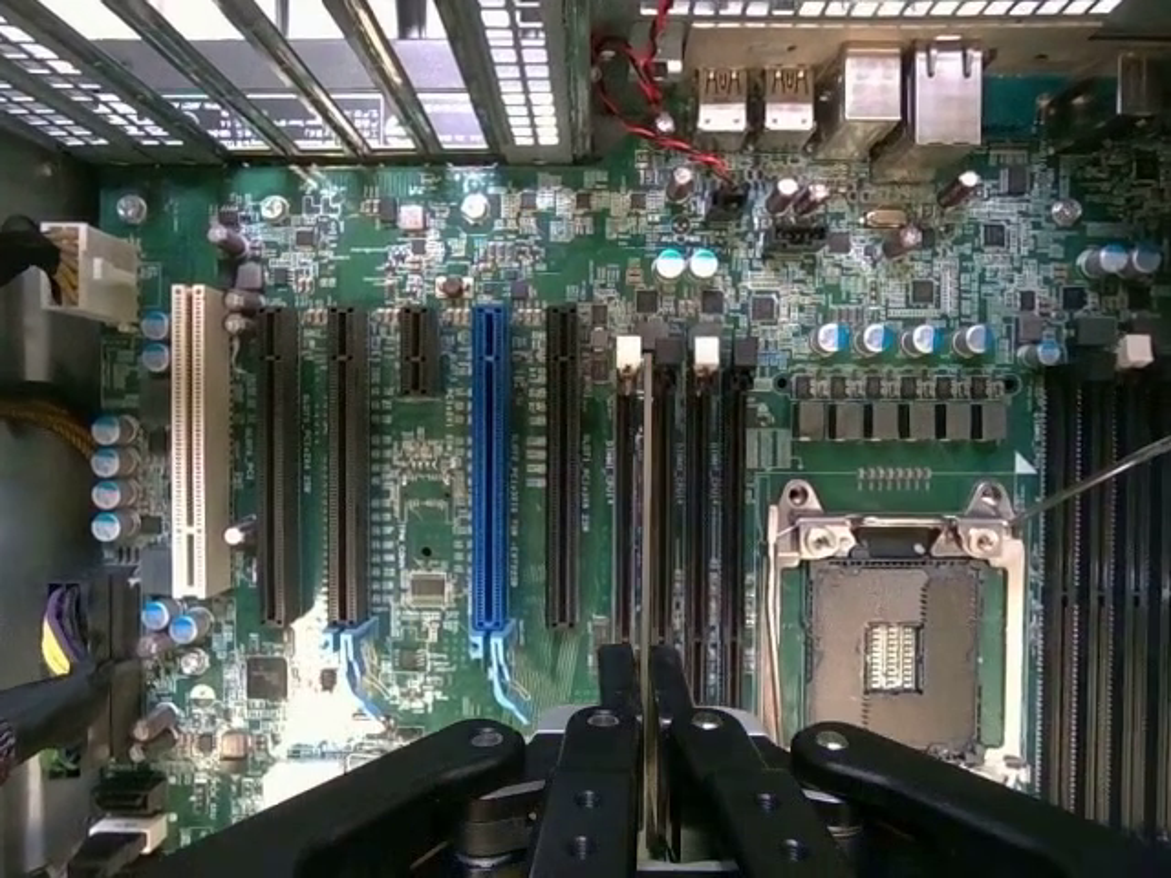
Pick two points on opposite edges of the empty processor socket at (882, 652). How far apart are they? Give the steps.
True size ~ 5.0 cm
Opposite edges: (807, 647), (977, 659)
Size in pixels = sqrt((977 - 807)**2 + (659 - 647)**2) = 170 px
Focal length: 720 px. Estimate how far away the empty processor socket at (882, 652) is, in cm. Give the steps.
Depth = focal length * true size / size in pixels = 720 * 5.0 / 170 = 21.2 cm
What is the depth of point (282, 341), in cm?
20.0
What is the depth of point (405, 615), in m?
0.210
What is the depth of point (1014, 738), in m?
0.208
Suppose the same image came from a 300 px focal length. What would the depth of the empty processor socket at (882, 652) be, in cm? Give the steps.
Depth = focal length * true size / size in pixels = 300 * 5.0 / 170 = 8.8 cm
